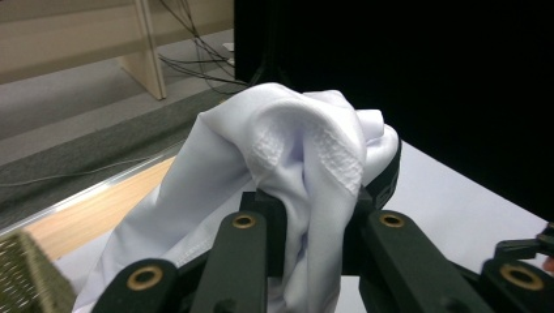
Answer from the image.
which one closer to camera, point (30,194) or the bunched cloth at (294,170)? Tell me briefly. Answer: The nearer one is the bunched cloth at (294,170).
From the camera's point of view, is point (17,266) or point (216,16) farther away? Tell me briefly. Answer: Farther: point (216,16)
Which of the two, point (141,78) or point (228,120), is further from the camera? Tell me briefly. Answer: That's point (141,78).
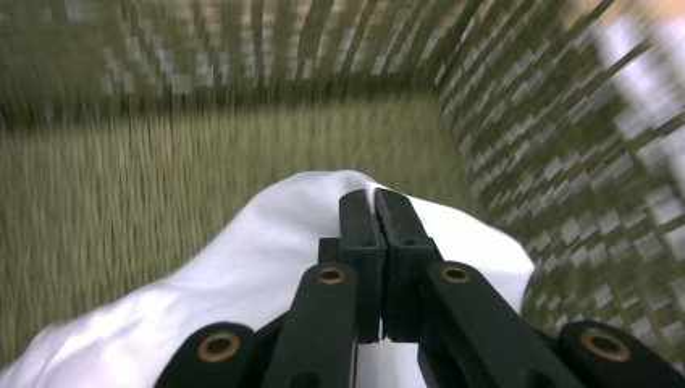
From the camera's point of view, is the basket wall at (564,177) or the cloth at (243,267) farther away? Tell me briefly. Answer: Farther: the cloth
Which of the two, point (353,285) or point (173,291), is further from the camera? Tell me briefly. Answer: That's point (173,291).
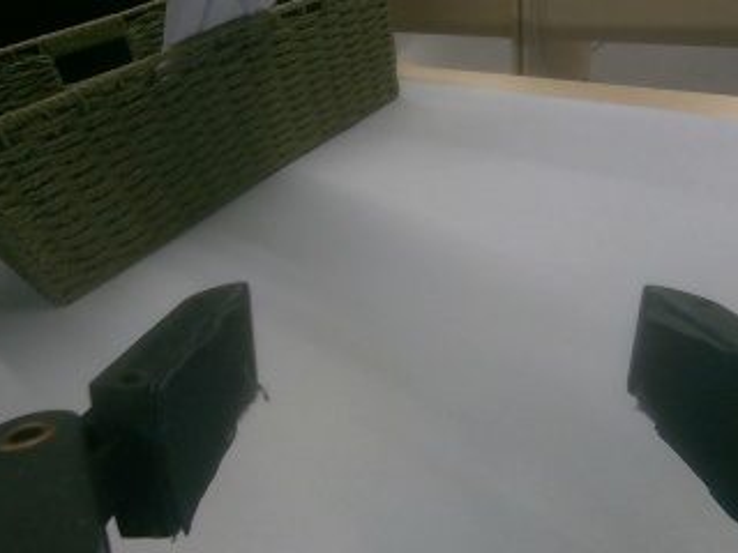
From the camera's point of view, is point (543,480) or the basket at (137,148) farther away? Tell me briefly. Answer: Farther: the basket at (137,148)
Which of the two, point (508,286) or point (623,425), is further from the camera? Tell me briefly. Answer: That's point (508,286).
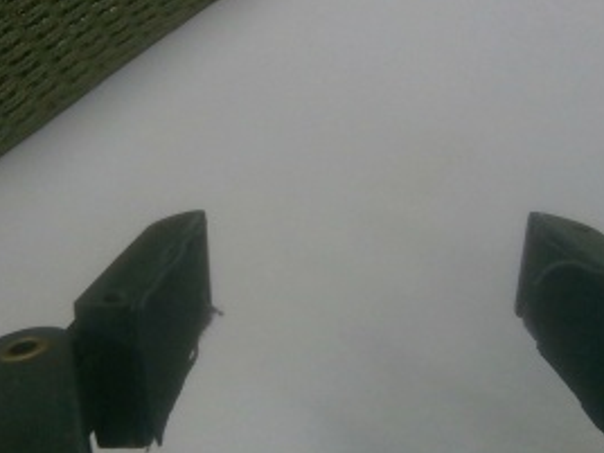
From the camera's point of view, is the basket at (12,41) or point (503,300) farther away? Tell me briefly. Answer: Farther: the basket at (12,41)
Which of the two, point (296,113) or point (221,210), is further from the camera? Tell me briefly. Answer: That's point (296,113).
